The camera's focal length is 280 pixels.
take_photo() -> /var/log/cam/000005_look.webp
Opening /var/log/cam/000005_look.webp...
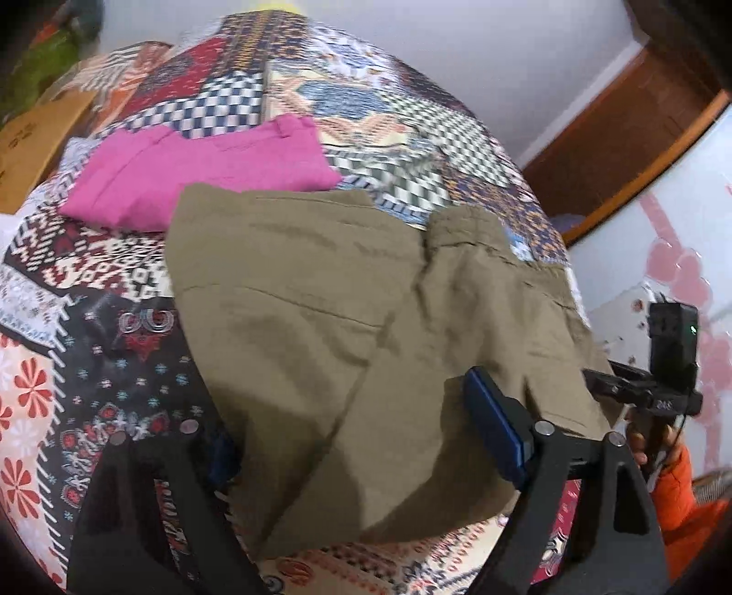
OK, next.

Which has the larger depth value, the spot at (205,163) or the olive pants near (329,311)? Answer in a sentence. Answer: Comparing the spot at (205,163) with the olive pants near (329,311), the object at greater depth is the spot at (205,163).
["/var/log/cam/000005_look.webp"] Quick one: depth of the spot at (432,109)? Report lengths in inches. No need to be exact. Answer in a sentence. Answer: From where the picture was taken, the spot at (432,109) is about 17 inches away.
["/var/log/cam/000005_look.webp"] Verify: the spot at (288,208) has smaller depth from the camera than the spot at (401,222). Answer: yes
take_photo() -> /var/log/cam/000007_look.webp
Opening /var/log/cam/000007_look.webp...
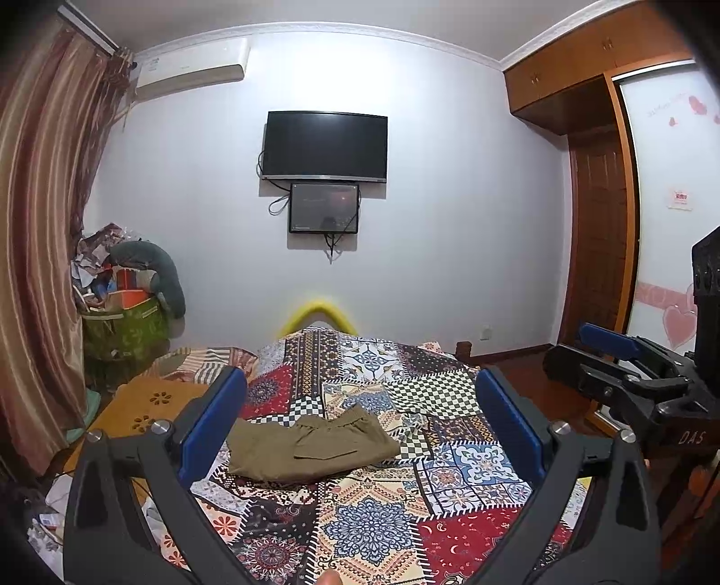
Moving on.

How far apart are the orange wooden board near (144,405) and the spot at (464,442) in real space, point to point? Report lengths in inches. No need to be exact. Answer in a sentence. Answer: Measured point to point, the orange wooden board near (144,405) and the spot at (464,442) are 34 inches apart.
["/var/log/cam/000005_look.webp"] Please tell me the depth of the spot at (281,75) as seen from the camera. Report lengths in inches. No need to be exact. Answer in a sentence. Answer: Seen from the camera, the spot at (281,75) lies at a depth of 11 inches.
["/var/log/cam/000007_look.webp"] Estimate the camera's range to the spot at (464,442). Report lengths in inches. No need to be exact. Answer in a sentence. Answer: The scene depth at the spot at (464,442) is 20 inches.
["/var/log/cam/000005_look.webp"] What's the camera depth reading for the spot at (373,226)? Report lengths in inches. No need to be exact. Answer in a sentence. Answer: The estimated depth of the spot at (373,226) from the camera is 6 inches.
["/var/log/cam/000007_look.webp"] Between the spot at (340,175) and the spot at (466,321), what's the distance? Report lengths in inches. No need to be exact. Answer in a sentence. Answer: The spot at (340,175) and the spot at (466,321) are 52 inches apart.
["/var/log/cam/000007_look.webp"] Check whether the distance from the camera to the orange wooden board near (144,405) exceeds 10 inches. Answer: yes
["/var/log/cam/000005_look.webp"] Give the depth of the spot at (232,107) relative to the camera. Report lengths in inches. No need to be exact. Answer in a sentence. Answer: The distance between the lens and the spot at (232,107) is 10 inches.
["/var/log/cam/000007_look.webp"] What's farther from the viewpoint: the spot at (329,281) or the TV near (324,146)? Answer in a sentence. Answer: For the spot at (329,281) versus the TV near (324,146), the deeper object is the spot at (329,281).
